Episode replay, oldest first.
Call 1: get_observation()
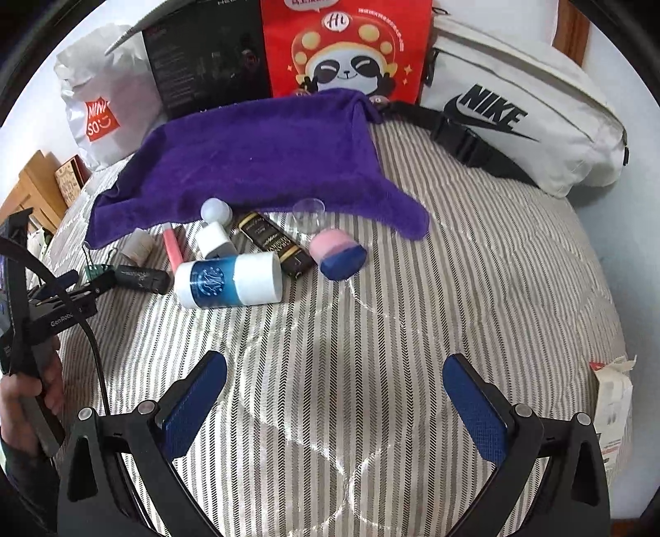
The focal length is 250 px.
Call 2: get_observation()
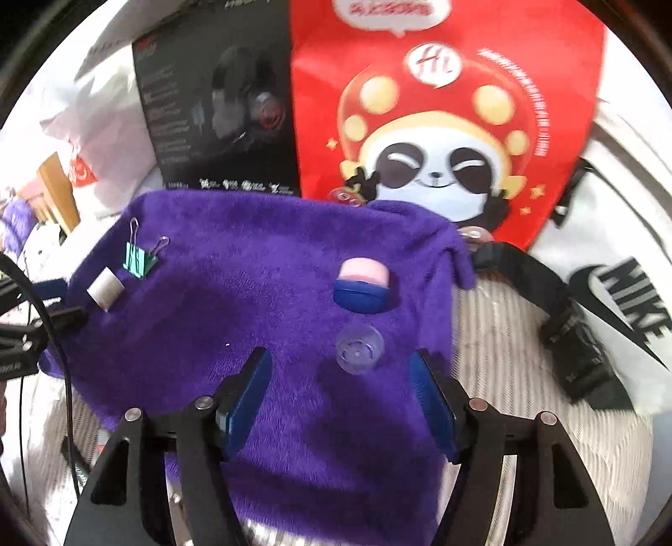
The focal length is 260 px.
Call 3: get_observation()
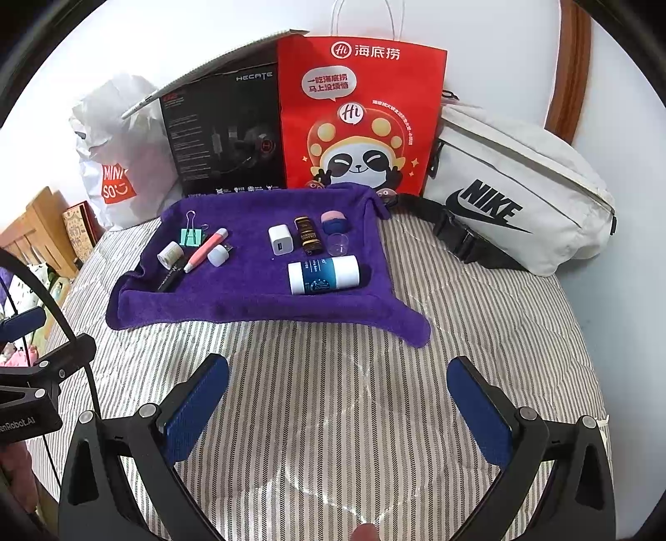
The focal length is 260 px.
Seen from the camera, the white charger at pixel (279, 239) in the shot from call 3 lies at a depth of 31 cm.
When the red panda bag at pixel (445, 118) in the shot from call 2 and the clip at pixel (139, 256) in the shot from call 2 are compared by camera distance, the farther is the clip.
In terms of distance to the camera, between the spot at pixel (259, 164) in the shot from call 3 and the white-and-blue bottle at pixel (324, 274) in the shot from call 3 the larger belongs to the spot at pixel (259, 164) in the shot from call 3.
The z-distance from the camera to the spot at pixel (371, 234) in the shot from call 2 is 19 cm.
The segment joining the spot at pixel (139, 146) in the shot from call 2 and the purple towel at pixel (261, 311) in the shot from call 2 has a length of 29 cm.
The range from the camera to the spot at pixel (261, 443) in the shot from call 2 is 12 cm.
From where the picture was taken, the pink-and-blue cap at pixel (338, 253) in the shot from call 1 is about 18 cm away.
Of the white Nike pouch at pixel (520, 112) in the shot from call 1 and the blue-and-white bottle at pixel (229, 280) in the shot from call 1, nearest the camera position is the blue-and-white bottle.
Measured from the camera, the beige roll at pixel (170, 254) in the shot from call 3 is 30 cm away.
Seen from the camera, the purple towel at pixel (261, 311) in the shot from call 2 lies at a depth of 17 cm.
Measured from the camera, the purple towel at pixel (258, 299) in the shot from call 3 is 25 cm away.
